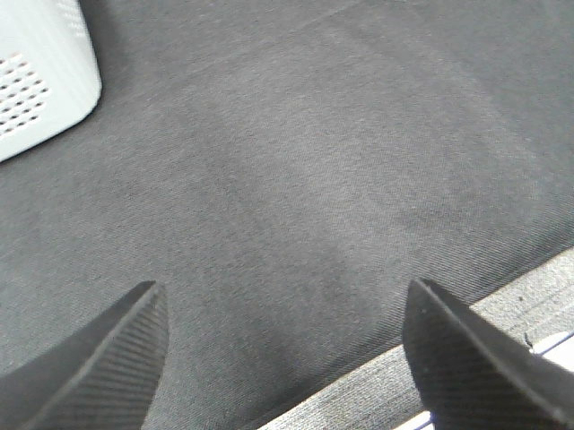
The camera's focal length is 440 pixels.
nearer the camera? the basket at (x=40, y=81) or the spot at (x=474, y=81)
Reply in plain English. The basket at (x=40, y=81) sits closer.
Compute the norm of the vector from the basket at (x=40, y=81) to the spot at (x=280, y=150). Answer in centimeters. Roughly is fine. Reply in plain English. I'd say 19 centimetres.
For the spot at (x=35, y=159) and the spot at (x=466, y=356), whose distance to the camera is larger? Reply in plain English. That's the spot at (x=35, y=159).
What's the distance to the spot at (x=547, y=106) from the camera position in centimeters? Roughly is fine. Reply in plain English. I'd estimate 39 centimetres.
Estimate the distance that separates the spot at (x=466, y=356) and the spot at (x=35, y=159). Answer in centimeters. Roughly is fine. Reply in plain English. Roughly 40 centimetres in a straight line.
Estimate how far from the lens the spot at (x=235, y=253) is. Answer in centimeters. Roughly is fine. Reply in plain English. Maybe 35 centimetres.
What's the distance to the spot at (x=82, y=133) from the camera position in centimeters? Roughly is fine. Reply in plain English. Looks like 40 centimetres.
